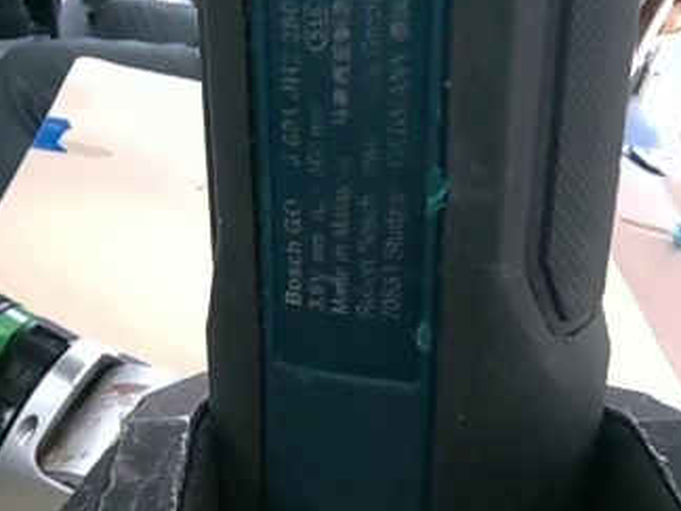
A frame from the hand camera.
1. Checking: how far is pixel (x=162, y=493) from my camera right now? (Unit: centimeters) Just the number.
6.7
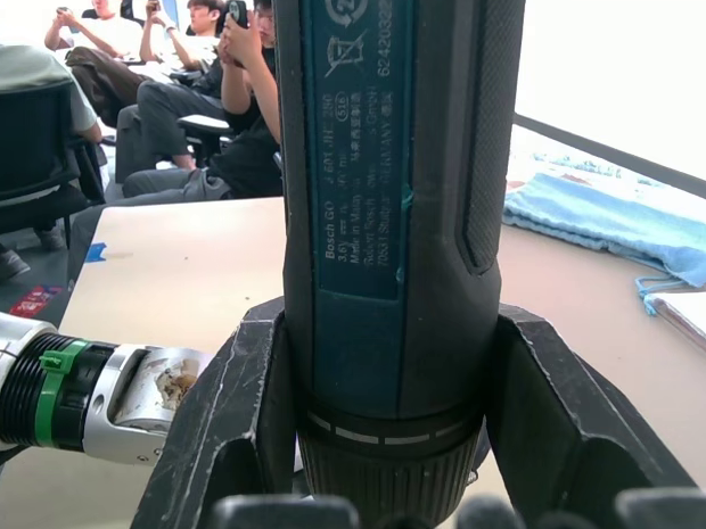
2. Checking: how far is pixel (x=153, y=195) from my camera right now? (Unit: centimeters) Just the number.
118.8
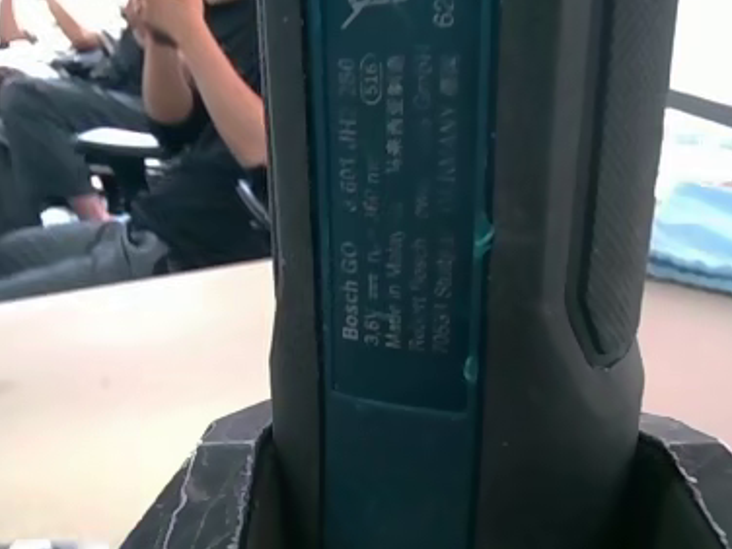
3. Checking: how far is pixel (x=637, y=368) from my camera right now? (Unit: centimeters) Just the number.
7.0
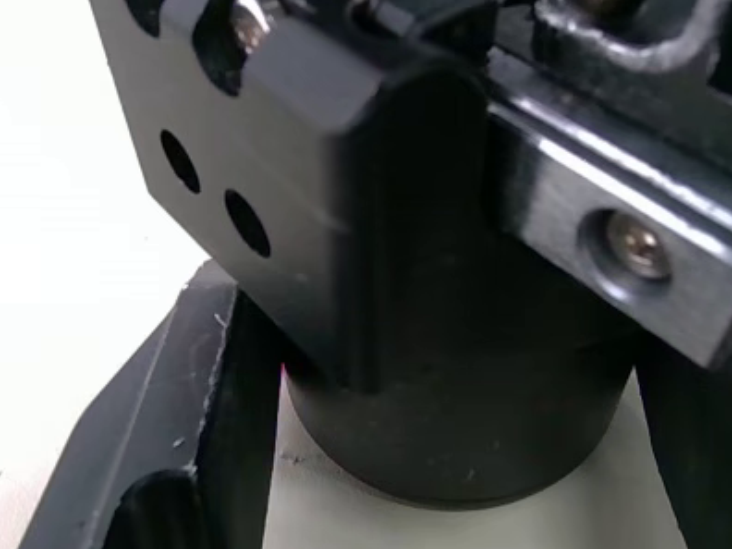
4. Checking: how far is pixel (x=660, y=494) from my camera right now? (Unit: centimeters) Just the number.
9.0
